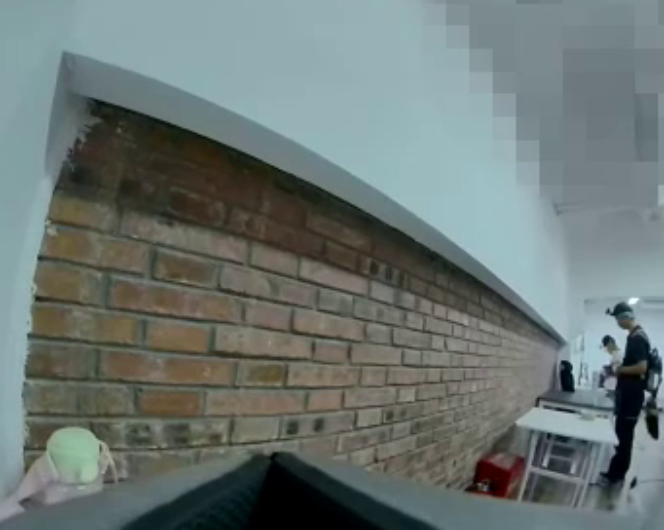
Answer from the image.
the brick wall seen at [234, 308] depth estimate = 516 millimetres
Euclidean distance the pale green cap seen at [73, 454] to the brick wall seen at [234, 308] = 353 millimetres
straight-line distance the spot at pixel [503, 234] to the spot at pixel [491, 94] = 809 millimetres
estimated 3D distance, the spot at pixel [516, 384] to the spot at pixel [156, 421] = 2448 millimetres
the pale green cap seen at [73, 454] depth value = 214 millimetres
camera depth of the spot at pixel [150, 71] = 309 millimetres
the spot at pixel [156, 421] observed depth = 382 millimetres
